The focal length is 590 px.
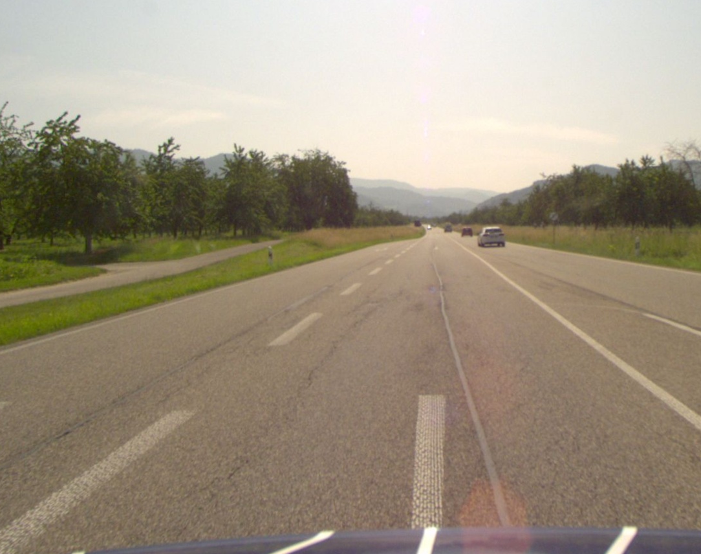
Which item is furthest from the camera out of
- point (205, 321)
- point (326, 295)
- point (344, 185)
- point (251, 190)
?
point (344, 185)

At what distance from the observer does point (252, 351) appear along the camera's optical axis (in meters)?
8.63

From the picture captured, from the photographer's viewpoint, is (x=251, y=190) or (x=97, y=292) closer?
(x=97, y=292)

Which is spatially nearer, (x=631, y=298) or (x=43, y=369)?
(x=43, y=369)

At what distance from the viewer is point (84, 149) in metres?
35.9

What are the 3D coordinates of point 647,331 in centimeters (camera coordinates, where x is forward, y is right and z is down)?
(836, 447, 82)

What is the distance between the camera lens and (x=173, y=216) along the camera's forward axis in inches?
2153

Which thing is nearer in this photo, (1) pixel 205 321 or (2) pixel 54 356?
(2) pixel 54 356

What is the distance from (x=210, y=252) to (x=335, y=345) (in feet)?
107

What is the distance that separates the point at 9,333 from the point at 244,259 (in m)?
21.9

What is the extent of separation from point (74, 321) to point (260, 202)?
47440mm

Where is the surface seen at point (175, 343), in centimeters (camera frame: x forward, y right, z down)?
(938, -252, 97)

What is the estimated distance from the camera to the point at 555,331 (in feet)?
29.0

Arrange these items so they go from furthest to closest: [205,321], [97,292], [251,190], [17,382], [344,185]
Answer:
[344,185] > [251,190] > [97,292] > [205,321] > [17,382]

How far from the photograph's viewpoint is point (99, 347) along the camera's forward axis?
937 centimetres

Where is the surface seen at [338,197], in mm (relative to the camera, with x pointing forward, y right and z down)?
(74224, -992, -10155)

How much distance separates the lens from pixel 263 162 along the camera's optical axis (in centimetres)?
6208

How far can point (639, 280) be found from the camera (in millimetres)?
15185

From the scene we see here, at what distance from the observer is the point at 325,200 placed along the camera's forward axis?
254ft

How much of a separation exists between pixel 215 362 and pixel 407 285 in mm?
9467

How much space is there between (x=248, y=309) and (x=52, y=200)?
28.0 m

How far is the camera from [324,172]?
241 feet

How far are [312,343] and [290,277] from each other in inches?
469
